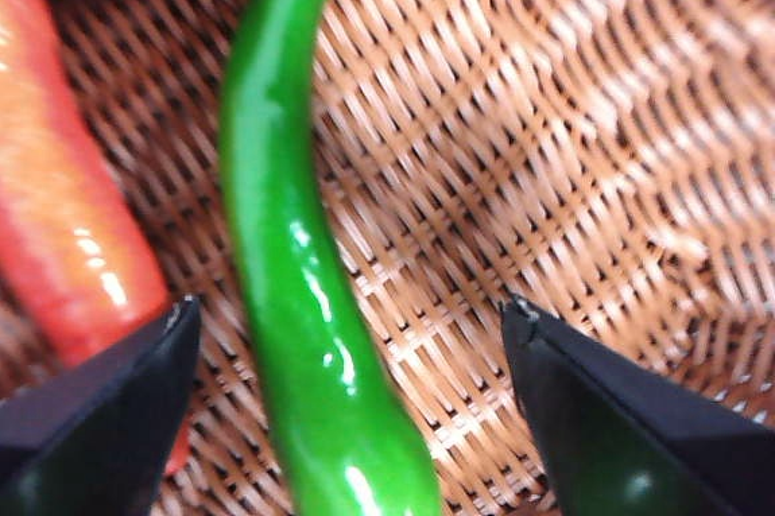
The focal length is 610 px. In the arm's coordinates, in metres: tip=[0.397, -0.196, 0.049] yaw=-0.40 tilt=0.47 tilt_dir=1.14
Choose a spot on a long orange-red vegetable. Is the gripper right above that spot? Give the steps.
Long orange-red vegetable: at (22, 139)
Where the gripper would land: (353, 314)
Error right in the picture ≈ -0.071 m
Error up in the picture ≈ 0.039 m
Picture right, in the arm's axes = (cos(yaw), sin(yaw)) = (cos(-0.40), sin(-0.40)) = (0.921, -0.389)
Picture up, in the arm's axes = (-sin(yaw), cos(yaw)) = (0.389, 0.921)
Move = error right * picture right + error up * picture up = -0.071 * (0.921, -0.389) + 0.039 * (0.389, 0.921) = (-0.050, 0.064) m
Target = tip + move = (0.397, -0.196) + (-0.050, 0.064) = (0.347, -0.132) m
Length of the move = sqrt((-0.050)^2 + 0.064^2) = 0.081 m
Lined up (within 0.02 m)? 0.081 >= 0.02, so no
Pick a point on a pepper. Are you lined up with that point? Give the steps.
Pepper: at (283, 235)
Where the gripper would land: (353, 314)
Error right in the picture ≈ -0.016 m
Error up in the picture ≈ 0.018 m
Picture right, in the arm's axes = (cos(yaw), sin(yaw)) = (cos(-0.40), sin(-0.40)) = (0.921, -0.389)
Picture up, in the arm's axes = (-sin(yaw), cos(yaw)) = (0.389, 0.921)
Move = error right * picture right + error up * picture up = -0.016 * (0.921, -0.389) + 0.018 * (0.389, 0.921) = (-0.008, 0.023) m
Target = tip + move = (0.397, -0.196) + (-0.008, 0.023) = (0.389, -0.173) m
Length of the move = sqrt((-0.008)^2 + 0.023^2) = 0.024 m
Lined up (within 0.02 m)? 0.024 >= 0.02, so no
